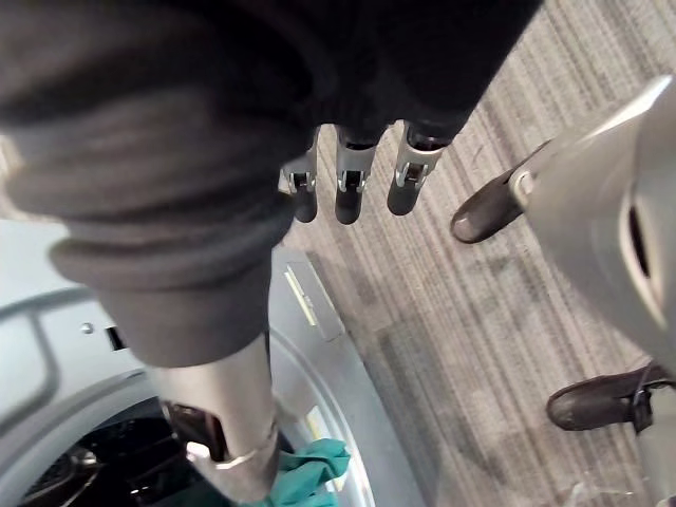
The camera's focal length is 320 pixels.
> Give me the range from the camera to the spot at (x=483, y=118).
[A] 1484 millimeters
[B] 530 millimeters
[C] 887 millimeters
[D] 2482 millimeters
B
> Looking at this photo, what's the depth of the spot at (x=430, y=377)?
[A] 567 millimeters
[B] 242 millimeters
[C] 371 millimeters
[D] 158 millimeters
A
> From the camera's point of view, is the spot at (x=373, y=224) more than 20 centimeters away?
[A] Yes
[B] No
A
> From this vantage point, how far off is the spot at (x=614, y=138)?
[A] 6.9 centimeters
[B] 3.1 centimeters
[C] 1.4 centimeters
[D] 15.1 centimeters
D
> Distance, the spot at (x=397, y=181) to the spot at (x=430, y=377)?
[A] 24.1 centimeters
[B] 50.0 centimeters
B
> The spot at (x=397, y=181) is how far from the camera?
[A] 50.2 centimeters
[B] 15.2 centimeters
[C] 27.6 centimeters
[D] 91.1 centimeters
B
